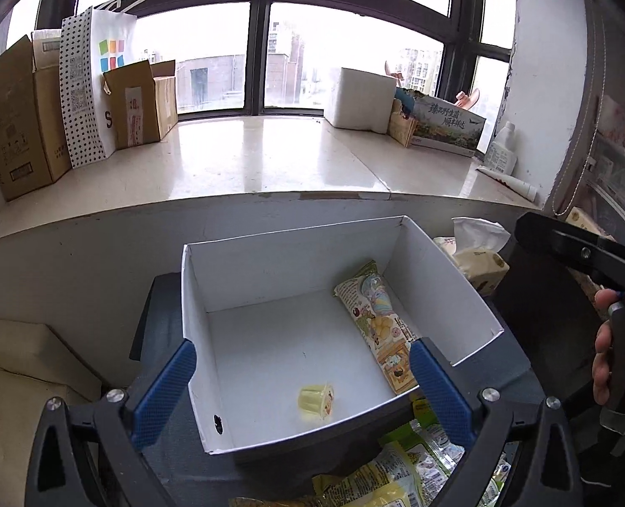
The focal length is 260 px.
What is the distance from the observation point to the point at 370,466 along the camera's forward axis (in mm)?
167

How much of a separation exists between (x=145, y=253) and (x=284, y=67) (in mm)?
708

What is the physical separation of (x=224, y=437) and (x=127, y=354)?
0.501 metres

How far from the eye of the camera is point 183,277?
0.712ft

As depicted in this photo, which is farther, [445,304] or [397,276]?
[397,276]

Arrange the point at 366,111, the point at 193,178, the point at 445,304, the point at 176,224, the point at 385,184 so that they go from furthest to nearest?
the point at 366,111 > the point at 385,184 > the point at 193,178 > the point at 176,224 > the point at 445,304

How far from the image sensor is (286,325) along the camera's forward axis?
1.074 feet

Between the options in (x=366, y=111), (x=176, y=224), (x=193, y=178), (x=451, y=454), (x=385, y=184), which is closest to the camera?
(x=451, y=454)

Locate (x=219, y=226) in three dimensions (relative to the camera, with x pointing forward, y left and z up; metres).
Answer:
(0.342, 0.129, 0.038)

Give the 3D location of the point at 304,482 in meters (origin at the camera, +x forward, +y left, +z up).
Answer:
(0.182, 0.005, -0.228)

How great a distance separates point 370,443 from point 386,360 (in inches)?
4.00

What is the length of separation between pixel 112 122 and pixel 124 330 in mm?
488

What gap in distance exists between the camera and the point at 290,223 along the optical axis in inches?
14.49

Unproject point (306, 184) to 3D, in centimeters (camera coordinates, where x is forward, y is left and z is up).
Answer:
(36.0, 0.9, 9.9)

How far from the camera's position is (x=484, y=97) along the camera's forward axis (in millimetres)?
650

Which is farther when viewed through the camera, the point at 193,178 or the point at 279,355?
the point at 193,178

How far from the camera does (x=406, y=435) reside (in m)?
0.206

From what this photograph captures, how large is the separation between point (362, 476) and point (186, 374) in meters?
0.192

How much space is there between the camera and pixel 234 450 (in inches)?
4.63

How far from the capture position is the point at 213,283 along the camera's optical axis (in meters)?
0.295

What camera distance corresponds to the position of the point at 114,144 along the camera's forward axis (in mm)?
451

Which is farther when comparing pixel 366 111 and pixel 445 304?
pixel 366 111

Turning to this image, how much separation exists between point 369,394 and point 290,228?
24.9cm
